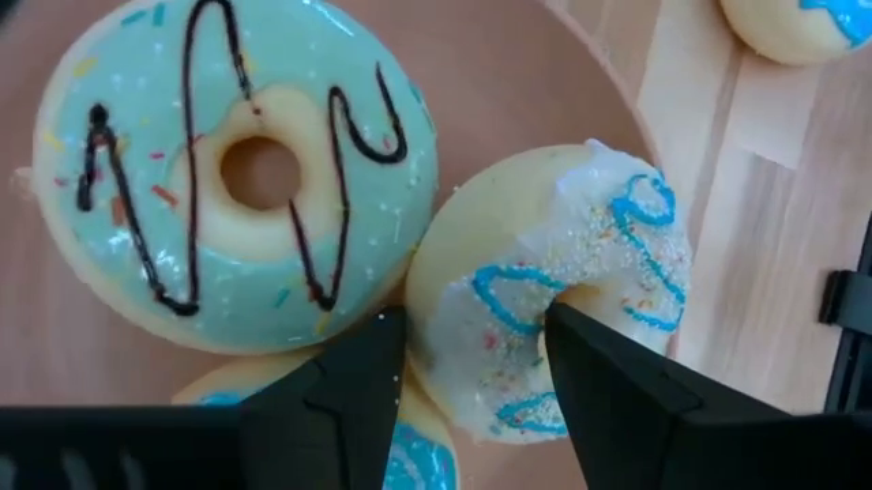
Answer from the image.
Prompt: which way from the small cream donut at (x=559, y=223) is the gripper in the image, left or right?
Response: Left.

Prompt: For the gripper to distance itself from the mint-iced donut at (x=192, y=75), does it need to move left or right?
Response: Right.

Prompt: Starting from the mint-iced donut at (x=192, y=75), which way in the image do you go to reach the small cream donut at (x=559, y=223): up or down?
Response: Down.

